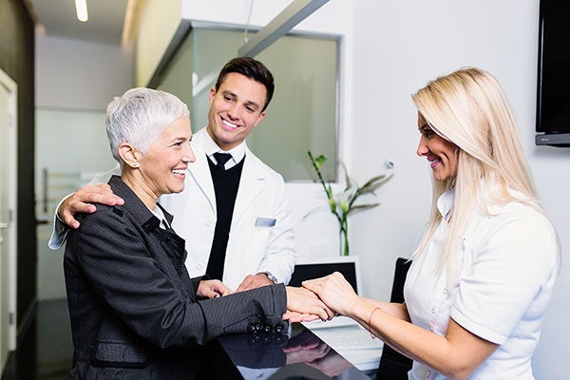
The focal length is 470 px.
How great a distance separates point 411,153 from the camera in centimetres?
233

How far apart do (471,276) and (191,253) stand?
3.98ft

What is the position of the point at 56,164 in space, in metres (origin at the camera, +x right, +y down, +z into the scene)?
(-2.93, -0.32, 6.03)

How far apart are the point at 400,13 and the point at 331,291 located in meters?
1.69

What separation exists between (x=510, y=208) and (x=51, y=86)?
6.02 m

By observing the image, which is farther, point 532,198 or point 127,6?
point 127,6

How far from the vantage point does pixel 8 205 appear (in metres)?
3.92

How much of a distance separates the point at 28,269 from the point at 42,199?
1.22 meters

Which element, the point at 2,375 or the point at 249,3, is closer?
the point at 249,3

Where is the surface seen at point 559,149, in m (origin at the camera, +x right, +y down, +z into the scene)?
(0.90, -0.13, 1.54)

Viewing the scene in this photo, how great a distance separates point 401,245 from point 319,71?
48.7 inches

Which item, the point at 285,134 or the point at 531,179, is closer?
the point at 531,179

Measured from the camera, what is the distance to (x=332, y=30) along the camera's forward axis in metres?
2.91

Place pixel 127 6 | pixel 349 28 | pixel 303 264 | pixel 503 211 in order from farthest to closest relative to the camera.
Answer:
1. pixel 127 6
2. pixel 349 28
3. pixel 303 264
4. pixel 503 211

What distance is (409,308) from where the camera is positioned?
1322mm

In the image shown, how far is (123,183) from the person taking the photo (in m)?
1.26

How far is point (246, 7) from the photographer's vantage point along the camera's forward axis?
2818 mm

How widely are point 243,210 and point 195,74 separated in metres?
1.20

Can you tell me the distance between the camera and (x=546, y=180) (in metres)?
1.59

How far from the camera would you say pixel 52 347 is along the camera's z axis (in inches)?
162

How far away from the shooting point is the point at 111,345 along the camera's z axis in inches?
44.2

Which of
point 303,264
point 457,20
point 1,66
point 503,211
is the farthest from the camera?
point 1,66

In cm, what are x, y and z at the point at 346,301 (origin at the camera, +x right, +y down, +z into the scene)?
(17, 30, 128)
